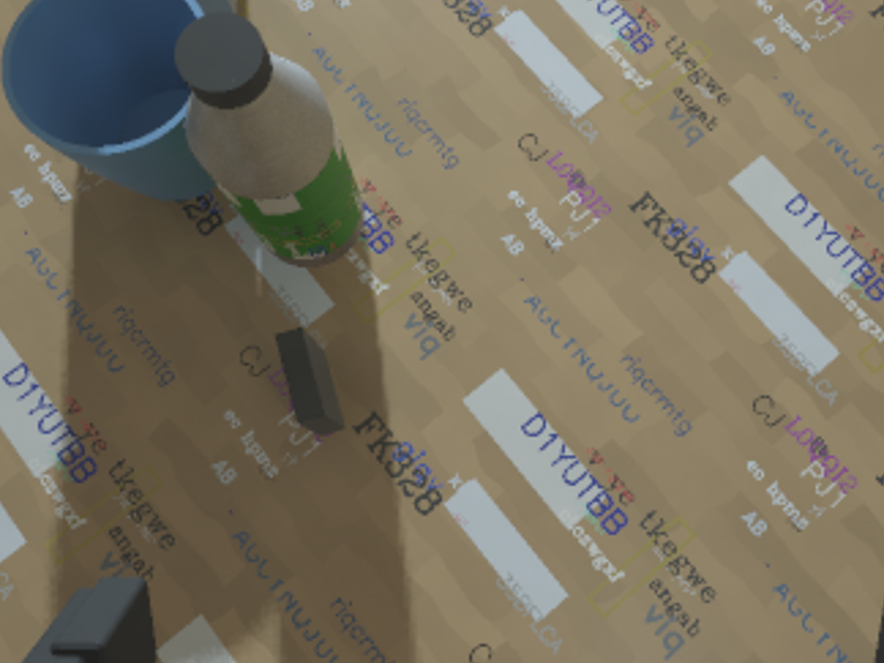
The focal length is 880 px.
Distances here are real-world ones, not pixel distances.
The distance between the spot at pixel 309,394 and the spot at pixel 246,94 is 135 mm.
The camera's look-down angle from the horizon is 78°.
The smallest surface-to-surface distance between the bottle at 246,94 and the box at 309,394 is 45 mm.
